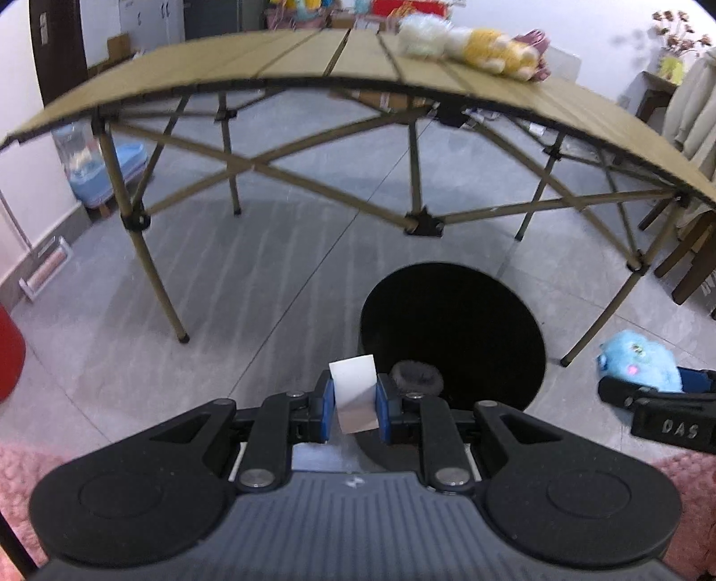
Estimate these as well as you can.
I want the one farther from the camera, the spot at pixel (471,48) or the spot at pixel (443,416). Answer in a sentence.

It's the spot at pixel (471,48).

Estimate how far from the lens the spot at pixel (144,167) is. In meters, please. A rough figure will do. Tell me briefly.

0.94 m.

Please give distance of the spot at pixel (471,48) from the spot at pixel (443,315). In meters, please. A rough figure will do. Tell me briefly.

0.36 m or so.

